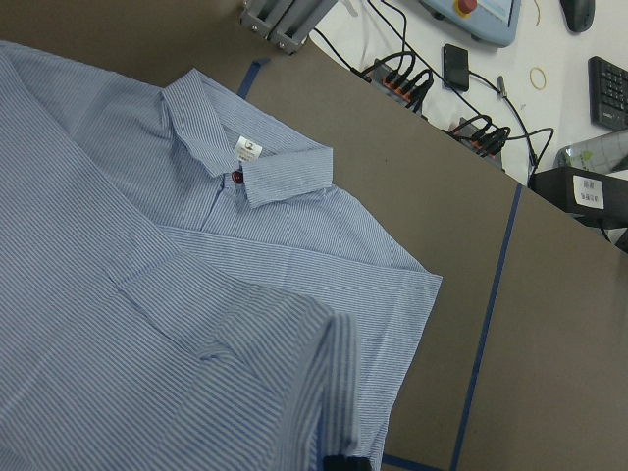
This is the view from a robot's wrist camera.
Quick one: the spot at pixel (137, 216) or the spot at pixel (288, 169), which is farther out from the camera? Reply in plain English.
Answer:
The spot at pixel (288, 169) sits farther back.
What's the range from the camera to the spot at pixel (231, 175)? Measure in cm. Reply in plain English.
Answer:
45.4 cm or so.
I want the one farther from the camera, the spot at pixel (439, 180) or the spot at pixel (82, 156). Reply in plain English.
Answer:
The spot at pixel (439, 180) is the more distant one.
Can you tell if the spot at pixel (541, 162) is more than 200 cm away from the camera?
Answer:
no
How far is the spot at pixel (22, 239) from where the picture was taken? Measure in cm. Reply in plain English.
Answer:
Approximately 36.8 cm.
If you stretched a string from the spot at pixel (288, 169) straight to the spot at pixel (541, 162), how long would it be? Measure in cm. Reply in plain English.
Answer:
Around 54.3 cm.
